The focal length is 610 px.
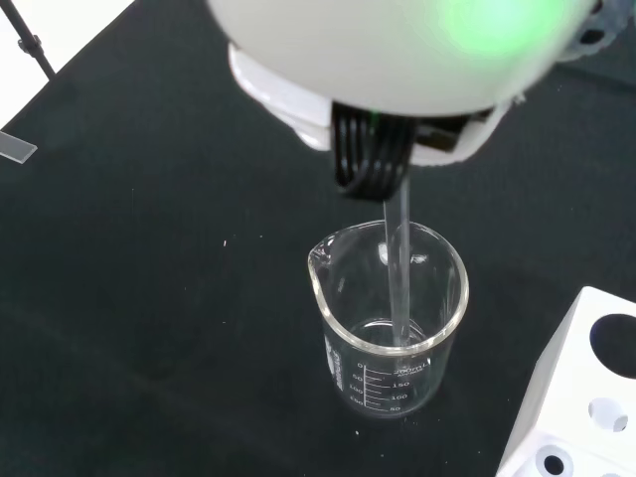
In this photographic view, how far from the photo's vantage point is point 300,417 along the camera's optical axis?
33.4cm

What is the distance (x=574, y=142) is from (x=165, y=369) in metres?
0.314

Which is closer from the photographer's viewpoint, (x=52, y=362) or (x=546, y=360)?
(x=546, y=360)

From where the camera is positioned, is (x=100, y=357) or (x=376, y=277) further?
(x=100, y=357)

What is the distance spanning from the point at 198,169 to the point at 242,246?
7.8cm

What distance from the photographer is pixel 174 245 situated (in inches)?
15.92

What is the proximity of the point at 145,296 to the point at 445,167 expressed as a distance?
0.721 ft

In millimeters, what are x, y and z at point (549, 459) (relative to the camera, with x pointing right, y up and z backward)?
(117, -113, -315)

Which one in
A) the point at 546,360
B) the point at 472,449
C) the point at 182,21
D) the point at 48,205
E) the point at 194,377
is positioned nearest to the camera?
the point at 546,360

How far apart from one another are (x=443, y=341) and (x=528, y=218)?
17.5 cm

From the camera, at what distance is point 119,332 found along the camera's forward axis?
371 mm

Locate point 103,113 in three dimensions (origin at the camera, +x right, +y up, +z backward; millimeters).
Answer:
(-170, 99, -479)

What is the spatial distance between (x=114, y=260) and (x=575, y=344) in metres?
0.283

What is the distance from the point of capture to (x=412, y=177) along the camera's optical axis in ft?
1.387

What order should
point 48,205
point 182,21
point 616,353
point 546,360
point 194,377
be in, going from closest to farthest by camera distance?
point 616,353
point 546,360
point 194,377
point 48,205
point 182,21

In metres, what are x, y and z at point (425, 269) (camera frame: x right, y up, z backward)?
(0.051, -0.015, -0.295)

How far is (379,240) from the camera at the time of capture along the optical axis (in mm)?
291

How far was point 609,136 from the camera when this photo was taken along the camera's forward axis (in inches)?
16.93

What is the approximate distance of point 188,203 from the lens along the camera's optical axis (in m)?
0.423

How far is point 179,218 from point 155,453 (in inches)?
6.19

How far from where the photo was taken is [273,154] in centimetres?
44.4

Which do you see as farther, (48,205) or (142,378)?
(48,205)

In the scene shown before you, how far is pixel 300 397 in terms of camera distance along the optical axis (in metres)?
0.341
